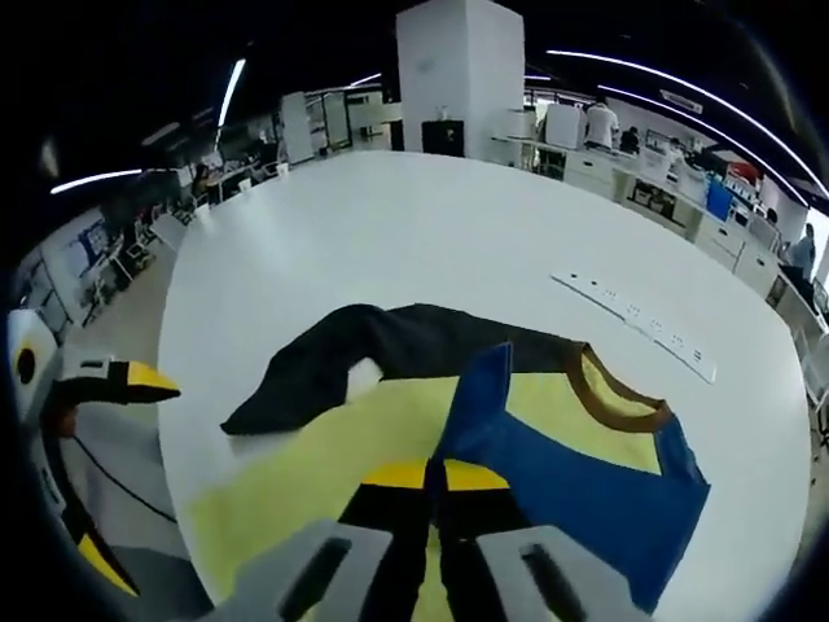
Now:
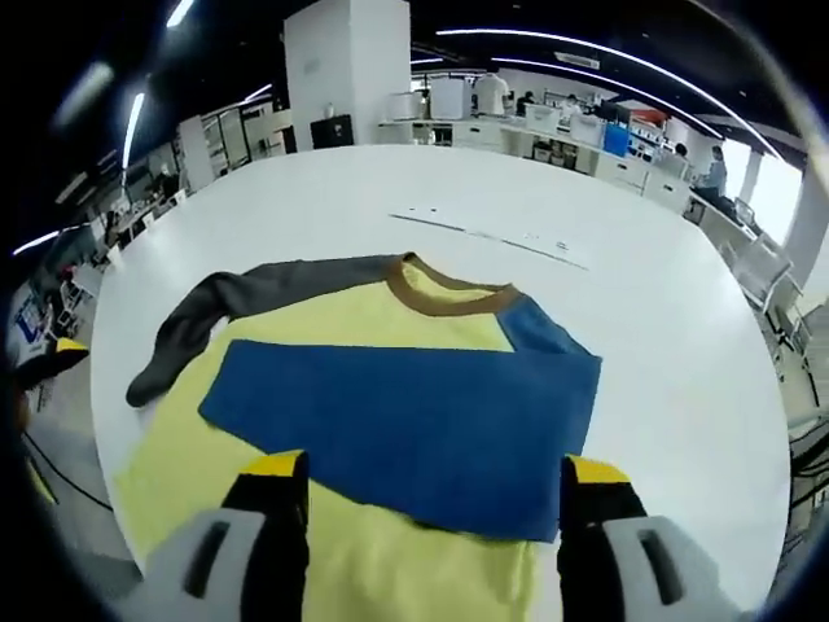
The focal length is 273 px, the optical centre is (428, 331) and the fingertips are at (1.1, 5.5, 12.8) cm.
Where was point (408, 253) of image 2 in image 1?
[584, 344]
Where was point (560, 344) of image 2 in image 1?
[689, 469]
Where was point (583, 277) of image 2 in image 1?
[707, 393]
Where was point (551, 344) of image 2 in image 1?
[684, 469]
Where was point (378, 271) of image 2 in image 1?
[559, 359]
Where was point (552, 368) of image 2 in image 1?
[681, 494]
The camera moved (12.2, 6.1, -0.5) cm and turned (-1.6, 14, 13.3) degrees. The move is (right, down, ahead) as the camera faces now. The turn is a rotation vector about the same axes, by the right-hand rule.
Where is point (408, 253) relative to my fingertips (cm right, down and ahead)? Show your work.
Same point in image 1: (584, 344)
Lens distortion: too large to triangulate
Depth ≈ 29.9 cm
Right of the camera ≈ -2.2 cm
Down from the camera ≈ -8.8 cm
From the fingertips = (right, down, depth) − fingertips = (-2.2, -8.8, 29.9) − (1.1, 5.5, 12.8) = (-3.3, -14.3, 17.1) cm
Between the fingers? no
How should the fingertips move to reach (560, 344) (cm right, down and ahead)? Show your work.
Same point in image 1: (689, 469)
Lens distortion: too large to triangulate
Depth ≈ 21.3 cm
Right of the camera ≈ 11.2 cm
Down from the camera ≈ 1.1 cm
From the fingertips = (right, down, depth) − fingertips = (11.2, 1.1, 21.3) − (1.1, 5.5, 12.8) = (10.1, -4.4, 8.5) cm
Between the fingers? no
